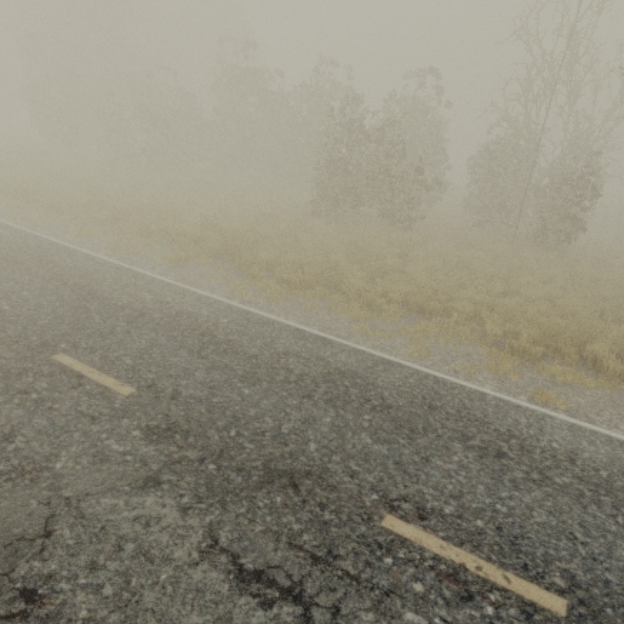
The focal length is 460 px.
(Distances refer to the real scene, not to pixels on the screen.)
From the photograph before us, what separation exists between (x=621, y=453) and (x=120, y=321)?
777cm

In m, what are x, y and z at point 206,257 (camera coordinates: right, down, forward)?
(-2.86, -1.45, 12.70)

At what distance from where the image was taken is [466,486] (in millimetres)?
4840

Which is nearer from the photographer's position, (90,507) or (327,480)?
(90,507)

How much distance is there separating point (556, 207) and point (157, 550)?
18513 mm

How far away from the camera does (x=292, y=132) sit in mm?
28266

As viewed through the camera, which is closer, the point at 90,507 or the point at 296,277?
the point at 90,507

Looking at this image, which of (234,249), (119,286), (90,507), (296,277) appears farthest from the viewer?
(234,249)

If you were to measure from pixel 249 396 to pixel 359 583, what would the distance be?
293 centimetres

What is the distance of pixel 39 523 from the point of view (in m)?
3.92

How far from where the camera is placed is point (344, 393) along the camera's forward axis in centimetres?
643

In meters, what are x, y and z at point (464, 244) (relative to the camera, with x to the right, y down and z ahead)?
(6.24, -2.69, 18.48)

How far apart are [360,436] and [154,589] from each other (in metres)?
2.79

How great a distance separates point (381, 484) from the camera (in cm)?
472

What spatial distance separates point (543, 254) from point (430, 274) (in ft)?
26.0

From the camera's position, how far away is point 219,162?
2993cm

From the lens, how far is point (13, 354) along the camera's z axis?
6.39 metres

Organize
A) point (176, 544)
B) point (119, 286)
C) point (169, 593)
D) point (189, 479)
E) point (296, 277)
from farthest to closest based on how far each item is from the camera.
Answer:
point (296, 277), point (119, 286), point (189, 479), point (176, 544), point (169, 593)

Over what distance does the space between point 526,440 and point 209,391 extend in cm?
424

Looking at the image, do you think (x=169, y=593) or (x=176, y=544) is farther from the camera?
(x=176, y=544)

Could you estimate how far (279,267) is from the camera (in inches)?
449
